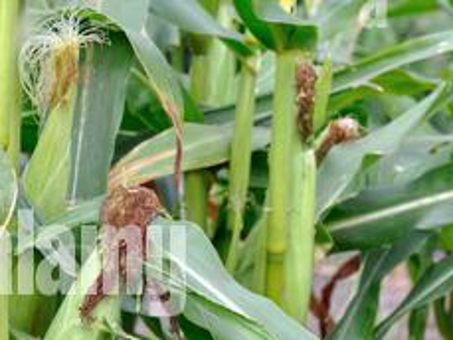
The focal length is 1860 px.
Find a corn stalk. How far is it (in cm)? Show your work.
Location: (242, 157)
Endpoints: (232, 271), (252, 54)
Apparent size = √((252 - 232)² + (271 - 54)²) = 218 px
Actual size ≈ 23.4 cm
Depth = focal length · actual size / apparent size = 1860 · 23.4 / 218 = 199.7 cm
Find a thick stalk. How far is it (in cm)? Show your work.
Location: (281, 174)
Endpoints: (273, 301), (287, 52)
Apparent size = √((287 - 273)² + (301 - 52)²) = 249 px
Actual size ≈ 25.0 cm
Depth = focal length · actual size / apparent size = 1860 · 25.0 / 249 = 186.7 cm
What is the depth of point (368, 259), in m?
2.254
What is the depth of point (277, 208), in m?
1.860
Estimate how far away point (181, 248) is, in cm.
167.4
